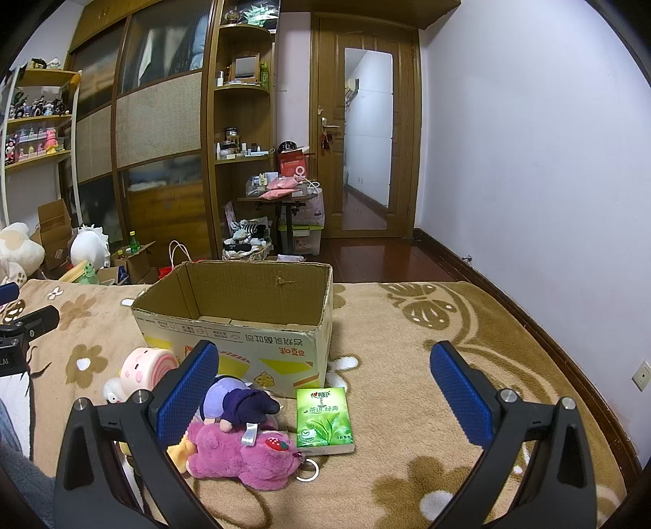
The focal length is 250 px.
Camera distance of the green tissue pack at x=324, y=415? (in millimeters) about 215 mm
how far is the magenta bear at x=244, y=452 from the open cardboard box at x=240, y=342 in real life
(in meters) about 0.109 m
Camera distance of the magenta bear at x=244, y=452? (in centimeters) about 16.3 cm
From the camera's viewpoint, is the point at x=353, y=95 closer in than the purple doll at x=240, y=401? no
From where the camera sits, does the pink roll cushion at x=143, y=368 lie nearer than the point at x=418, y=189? yes
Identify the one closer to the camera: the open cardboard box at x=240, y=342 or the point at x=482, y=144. the open cardboard box at x=240, y=342
